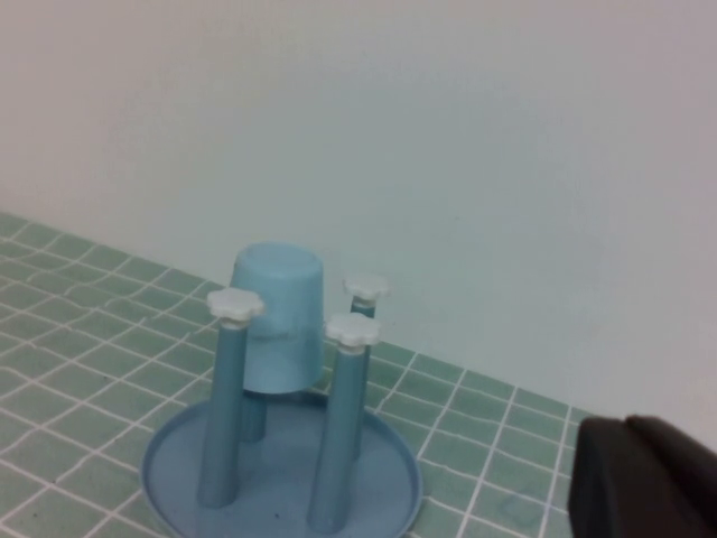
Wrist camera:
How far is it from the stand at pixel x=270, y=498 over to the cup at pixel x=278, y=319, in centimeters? 12.8 centimetres
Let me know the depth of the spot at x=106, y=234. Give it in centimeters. 69.0 centimetres
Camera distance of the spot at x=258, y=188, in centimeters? 59.0 centimetres
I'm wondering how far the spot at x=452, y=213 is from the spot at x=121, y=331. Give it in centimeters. 29.2 centimetres
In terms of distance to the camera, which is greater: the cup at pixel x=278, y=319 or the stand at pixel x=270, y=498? The stand
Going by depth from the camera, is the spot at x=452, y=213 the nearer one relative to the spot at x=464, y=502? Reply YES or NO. NO
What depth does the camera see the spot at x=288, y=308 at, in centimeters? 36.5 centimetres
